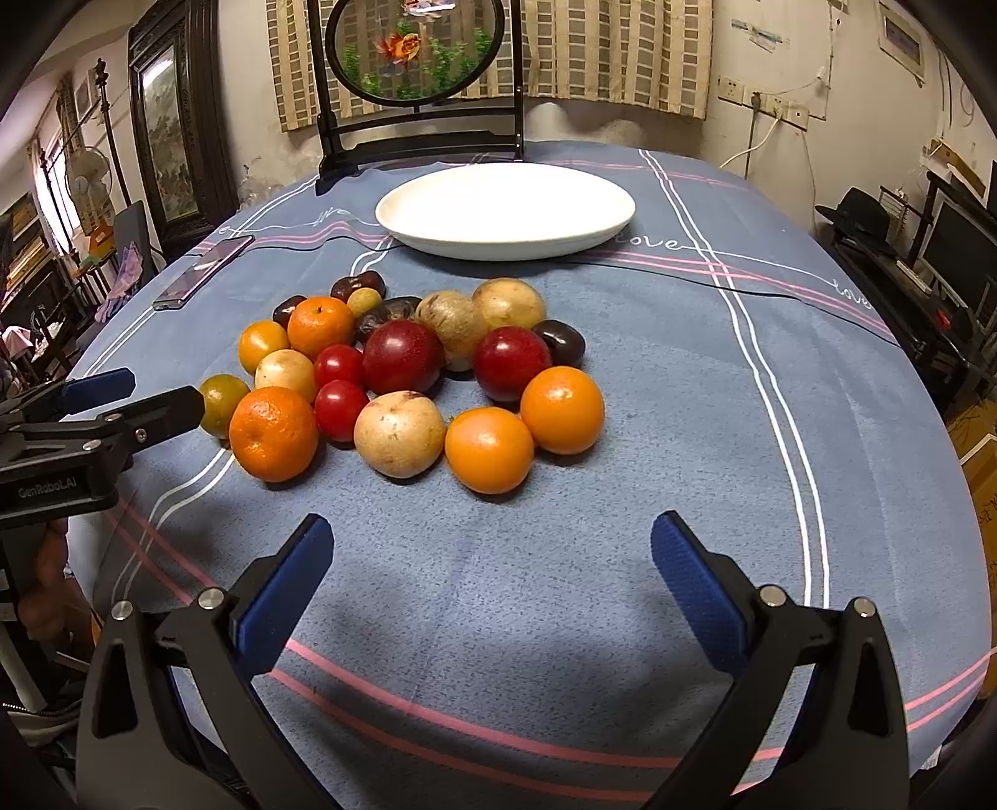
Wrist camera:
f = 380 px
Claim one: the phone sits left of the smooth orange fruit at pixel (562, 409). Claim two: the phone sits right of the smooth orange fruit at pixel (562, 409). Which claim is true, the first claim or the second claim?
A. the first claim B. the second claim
A
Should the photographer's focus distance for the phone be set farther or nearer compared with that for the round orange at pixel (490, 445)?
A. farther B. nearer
A
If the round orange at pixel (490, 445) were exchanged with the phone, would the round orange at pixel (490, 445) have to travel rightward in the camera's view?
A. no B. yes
A
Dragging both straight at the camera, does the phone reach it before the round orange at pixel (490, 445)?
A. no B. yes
A
